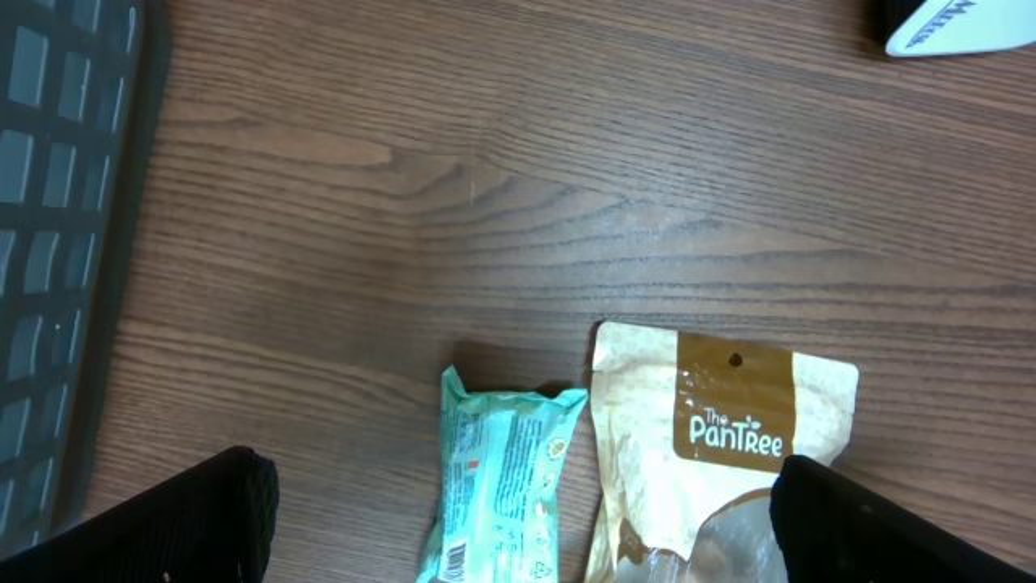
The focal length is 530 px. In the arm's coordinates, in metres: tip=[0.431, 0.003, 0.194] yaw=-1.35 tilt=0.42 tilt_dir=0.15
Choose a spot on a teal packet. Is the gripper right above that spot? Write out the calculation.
Teal packet: pixel (505, 429)
Where the gripper would land: (506, 339)
Error right in the picture ~ 0.000 m
Error up in the picture ~ -0.042 m
Picture right, in the arm's axes = (cos(yaw), sin(yaw)) = (cos(-1.35), sin(-1.35)) = (0.219, -0.976)
Picture up, in the arm's axes = (-sin(yaw), cos(yaw)) = (0.976, 0.219)
Move = error right * picture right + error up * picture up = 0.000 * (0.219, -0.976) + (-0.042) * (0.976, 0.219) = (-0.041, -0.009) m
Target = tip + move = (0.431, 0.003) + (-0.041, -0.009) = (0.390, -0.006) m
Length of the move = sqrt((-0.041)**2 + (-0.009)**2) = 0.042 m
Lined up (within 0.02 m)? 0.042 >= 0.02, so no
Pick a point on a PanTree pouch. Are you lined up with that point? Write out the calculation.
PanTree pouch: pixel (709, 405)
Where the gripper would land: (506, 339)
Error right in the picture ~ 0.107 m
Error up in the picture ~ -0.031 m
Picture right, in the arm's axes = (cos(yaw), sin(yaw)) = (cos(-1.35), sin(-1.35)) = (0.219, -0.976)
Picture up, in the arm's axes = (-sin(yaw), cos(yaw)) = (0.976, 0.219)
Move = error right * picture right + error up * picture up = 0.107 * (0.219, -0.976) + (-0.031) * (0.976, 0.219) = (-0.007, -0.111) m
Target = tip + move = (0.431, 0.003) + (-0.007, -0.111) = (0.424, -0.108) m
Length of the move = sqrt((-0.007)**2 + (-0.111)**2) = 0.111 m
Lined up (within 0.02 m)? 0.111 >= 0.02, so no
